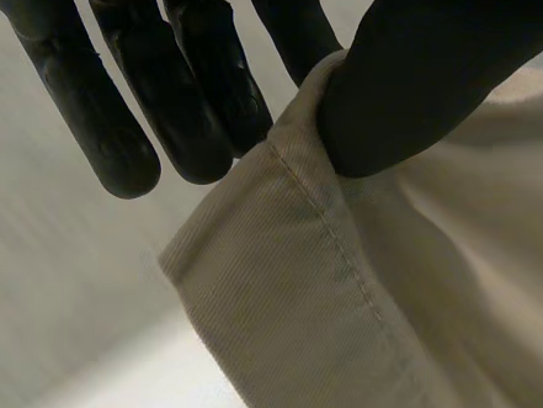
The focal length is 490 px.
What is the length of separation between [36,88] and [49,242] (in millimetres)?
189

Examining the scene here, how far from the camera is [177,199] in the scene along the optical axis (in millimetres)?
656

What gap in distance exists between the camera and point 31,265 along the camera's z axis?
1.934 feet

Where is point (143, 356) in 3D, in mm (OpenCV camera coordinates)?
(-156, 186, 589)

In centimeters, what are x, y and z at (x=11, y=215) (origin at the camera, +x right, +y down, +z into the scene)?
(-31.5, 1.3, 57.4)

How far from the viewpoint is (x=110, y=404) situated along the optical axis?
52.4cm

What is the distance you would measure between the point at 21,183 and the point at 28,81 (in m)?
0.122

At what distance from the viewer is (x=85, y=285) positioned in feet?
2.028

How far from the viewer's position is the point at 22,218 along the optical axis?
1.901 ft

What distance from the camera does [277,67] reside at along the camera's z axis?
2.275 ft

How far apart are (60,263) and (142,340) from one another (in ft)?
0.475

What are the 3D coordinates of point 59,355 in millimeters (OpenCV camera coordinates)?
(-272, 194, 615)

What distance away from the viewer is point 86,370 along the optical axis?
0.621 metres

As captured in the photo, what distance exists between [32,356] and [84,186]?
0.732 feet

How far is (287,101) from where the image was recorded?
707 millimetres

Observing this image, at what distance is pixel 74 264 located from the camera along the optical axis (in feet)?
2.002

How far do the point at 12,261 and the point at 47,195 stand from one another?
0.297ft
